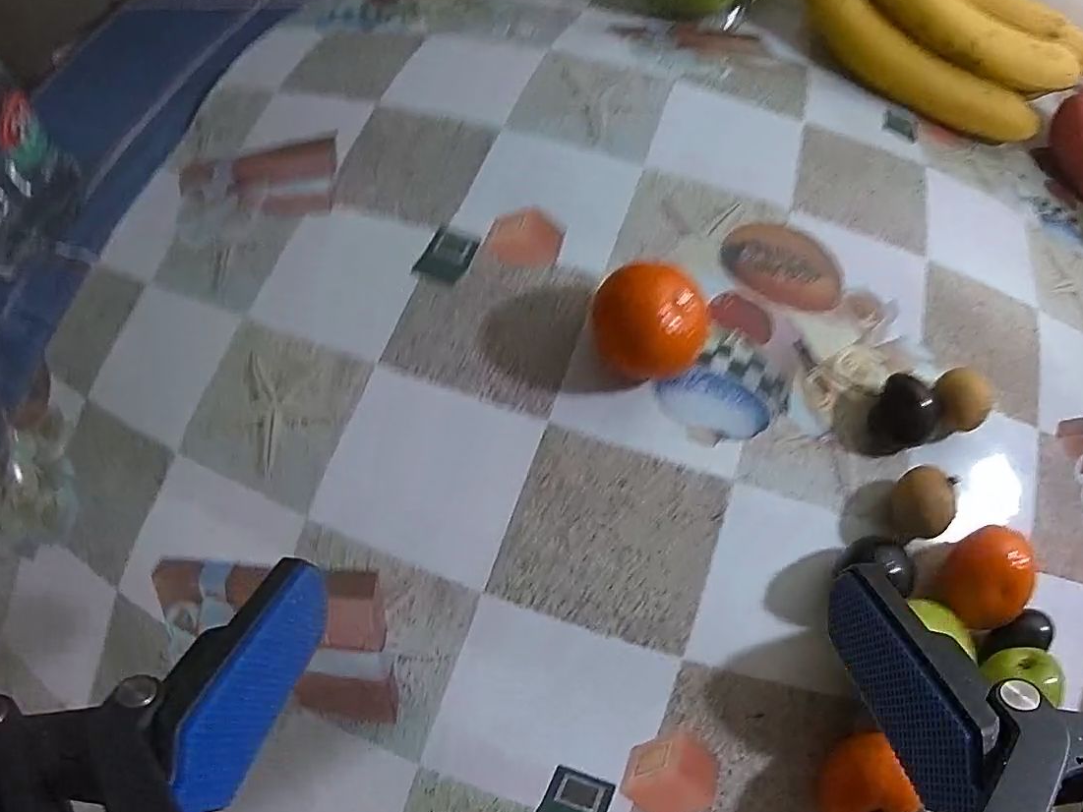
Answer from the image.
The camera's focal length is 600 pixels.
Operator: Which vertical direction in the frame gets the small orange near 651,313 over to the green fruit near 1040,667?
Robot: Down.
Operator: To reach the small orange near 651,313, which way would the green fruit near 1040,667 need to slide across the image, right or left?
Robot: Left.
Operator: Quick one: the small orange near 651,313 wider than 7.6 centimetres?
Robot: Nope.
